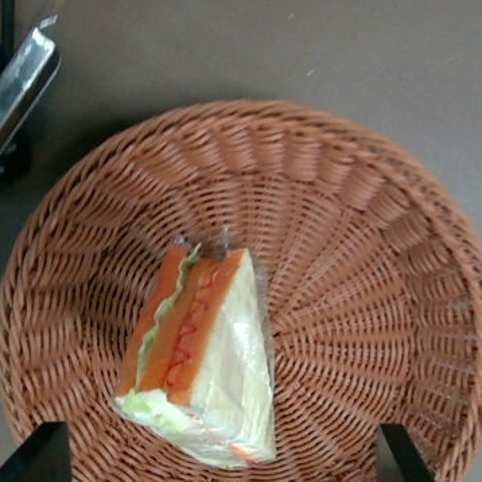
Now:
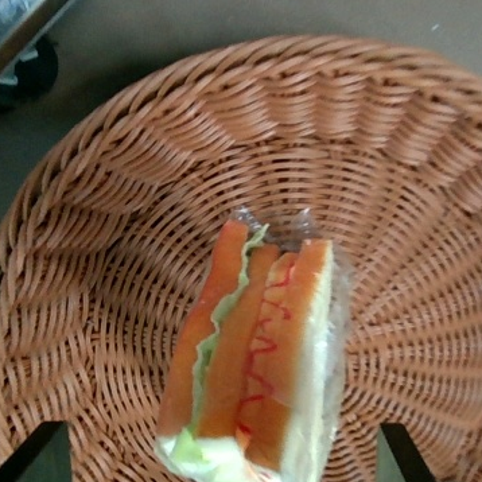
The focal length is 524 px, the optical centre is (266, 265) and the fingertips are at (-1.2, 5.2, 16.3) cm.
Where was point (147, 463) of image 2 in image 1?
[146, 444]
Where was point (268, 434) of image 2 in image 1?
[184, 384]
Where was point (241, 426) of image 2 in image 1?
[167, 381]
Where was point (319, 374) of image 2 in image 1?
[241, 347]
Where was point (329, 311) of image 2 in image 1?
[248, 301]
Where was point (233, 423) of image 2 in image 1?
[162, 380]
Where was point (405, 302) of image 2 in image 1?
[321, 288]
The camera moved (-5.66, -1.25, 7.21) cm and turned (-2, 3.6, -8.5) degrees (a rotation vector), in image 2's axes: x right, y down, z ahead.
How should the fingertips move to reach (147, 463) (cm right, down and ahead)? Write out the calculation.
In image 1: (146, 444)
Lens distortion: small
Without the rotation = (146, 444) rotated by (2, -3.6, 8.5) degrees = (88, 405)
Disparity in x = 88 - 147 = -59 px
Pixels from centre = 88 - 266 = -178 px
Depth = (focal length * move right - pixels from centre * move ahead) / disparity = (524 * (-5.66) - (-178) * 7.21) / (-59) = (-2965.84 - (-1283.38)) / (-59) = -1682.46 / (-59) = 28.5 cm
Right of the camera = (x - centre x) * depth / focal length = (147 - 266) * 28.5 / 524 = -6.5 cm
Down from the camera = (y - centre y) * depth / focal length = (463 - 265) * 28.5 / 524 = 10.8 cm
Offset = (right, down, depth) - fingertips = (-6.5, 10.8, 28.5) - (-1.2, 5.2, 16.3) = (-5.3, 5.6, 12.2) cm
Between the fingers? no
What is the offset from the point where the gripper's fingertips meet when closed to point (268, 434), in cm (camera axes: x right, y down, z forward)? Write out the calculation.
In image 1: (184, 384)
Lens distortion: small
Without the rotation = (184, 384) rotated by (2, -3.6, 8.5) degrees = (135, 350)
Disparity in x = 135 - 268 = -133 px
Pixels from centre = 135 - 266 = -131 px
Depth = (focal length * move right - pixels from centre * move ahead) / disparity = (524 * (-5.66) - (-131) * 7.21) / (-133) = (-2965.84 - (-944.51)) / (-133) = -2021.33 / (-133) = 15.2 cm
Right of the camera = (x - centre x) * depth / focal length = (268 - 266) * 15.2 / 524 = 0.1 cm
Down from the camera = (y - centre y) * depth / focal length = (434 - 265) * 15.2 / 524 = 4.9 cm
Offset = (right, down, depth) - fingertips = (0.1, 4.9, 15.2) - (-1.2, 5.2, 16.3) = (1.3, -0.3, -1.1) cm
Between the fingers? yes
